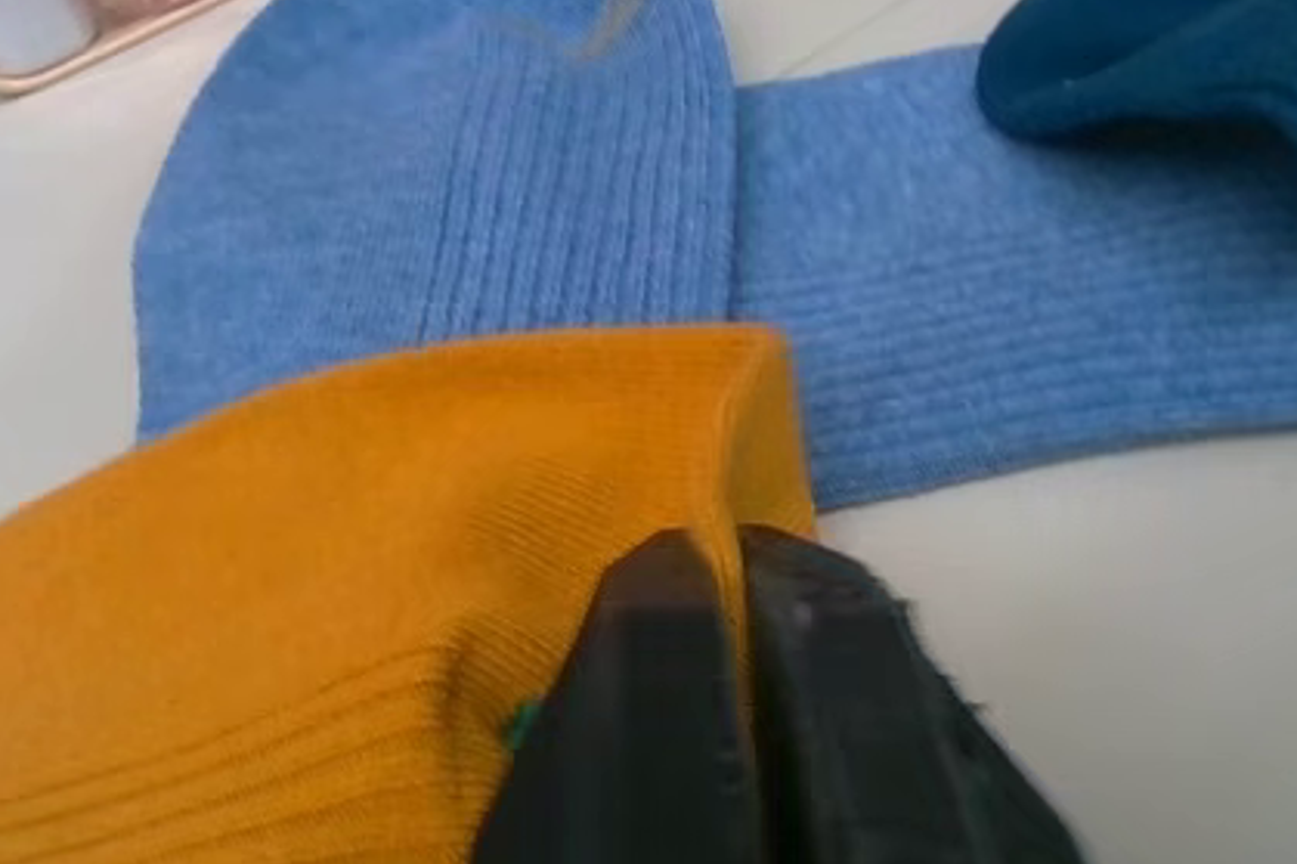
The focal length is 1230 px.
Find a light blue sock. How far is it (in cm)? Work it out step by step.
Position in the image: (465, 134)
Opposite edges: (157, 186), (730, 68)
Size in pixels = √((730 − 157)² + (186 − 68)²) = 585 px
True size ≈ 8.1 cm
Distance from the camera = focal length × true size ÷ size in pixels = 1230 × 8.1 ÷ 585 = 17.0 cm
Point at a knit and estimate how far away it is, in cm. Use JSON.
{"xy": [44, 837], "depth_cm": 9.8}
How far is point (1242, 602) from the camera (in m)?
0.104
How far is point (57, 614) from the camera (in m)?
0.124
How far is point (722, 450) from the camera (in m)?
0.105
